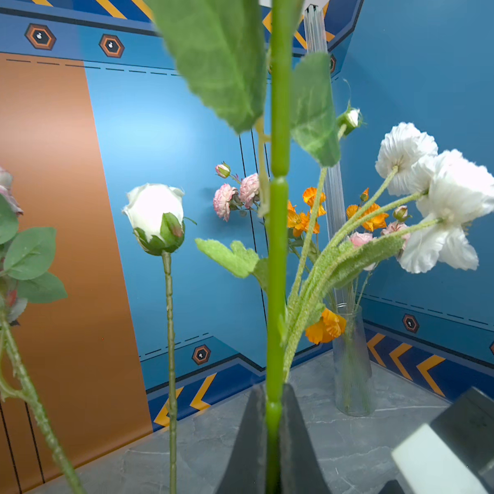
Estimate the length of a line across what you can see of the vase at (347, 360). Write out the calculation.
Real size ≈ 7.4 cm
Endpoints: (333, 361), (369, 359)
Apparent size = √((369 - 333)² + (361 - 359)²) = 36 px
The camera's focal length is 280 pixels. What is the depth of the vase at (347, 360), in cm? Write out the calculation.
Distance = focal length × real size / apparent size = 280 × 7.4 / 36 = 57.6 cm
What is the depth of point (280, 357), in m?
0.077
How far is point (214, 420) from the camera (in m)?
0.618
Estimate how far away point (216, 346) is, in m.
0.709
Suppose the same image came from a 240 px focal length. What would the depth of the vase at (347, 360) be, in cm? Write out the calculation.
Distance = focal length × real size / apparent size = 240 × 7.4 / 36 = 49.3 cm
